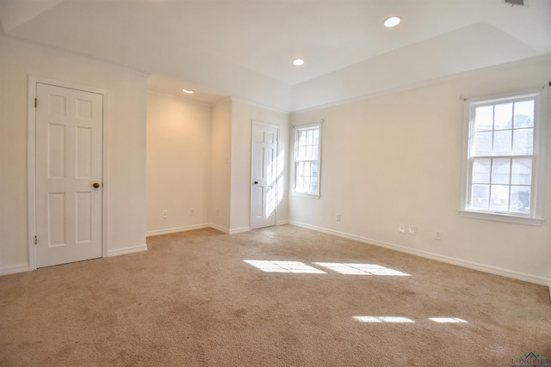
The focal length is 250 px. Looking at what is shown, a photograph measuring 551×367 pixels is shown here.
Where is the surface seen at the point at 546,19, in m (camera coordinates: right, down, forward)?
(2.46, -1.49, 2.28)

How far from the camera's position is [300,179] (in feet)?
17.8

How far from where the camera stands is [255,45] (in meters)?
3.33

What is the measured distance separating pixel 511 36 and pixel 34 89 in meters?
5.17

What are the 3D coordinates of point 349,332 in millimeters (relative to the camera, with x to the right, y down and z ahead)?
(544, 1101, 1854)

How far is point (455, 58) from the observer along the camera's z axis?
121 inches

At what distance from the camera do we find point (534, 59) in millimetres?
2760

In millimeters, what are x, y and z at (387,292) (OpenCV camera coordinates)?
(1117, 1087, 2494)

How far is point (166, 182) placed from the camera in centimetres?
458

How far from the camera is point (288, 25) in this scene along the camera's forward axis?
287 centimetres

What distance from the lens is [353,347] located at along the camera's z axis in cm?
169

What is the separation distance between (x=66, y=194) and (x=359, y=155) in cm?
423

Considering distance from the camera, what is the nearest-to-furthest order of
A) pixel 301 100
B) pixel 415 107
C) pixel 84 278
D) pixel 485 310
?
pixel 485 310 < pixel 84 278 < pixel 415 107 < pixel 301 100

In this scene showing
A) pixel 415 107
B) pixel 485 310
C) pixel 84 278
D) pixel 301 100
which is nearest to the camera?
pixel 485 310

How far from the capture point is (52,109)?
113 inches

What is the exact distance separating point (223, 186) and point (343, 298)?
3089 millimetres

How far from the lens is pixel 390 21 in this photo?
273 centimetres

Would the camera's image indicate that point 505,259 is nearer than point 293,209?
Yes

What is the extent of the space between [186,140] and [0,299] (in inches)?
128

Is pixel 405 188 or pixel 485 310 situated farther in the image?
pixel 405 188

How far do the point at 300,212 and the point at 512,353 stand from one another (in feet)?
12.8

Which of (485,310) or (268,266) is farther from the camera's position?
(268,266)

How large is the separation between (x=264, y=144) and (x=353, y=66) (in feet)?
6.92
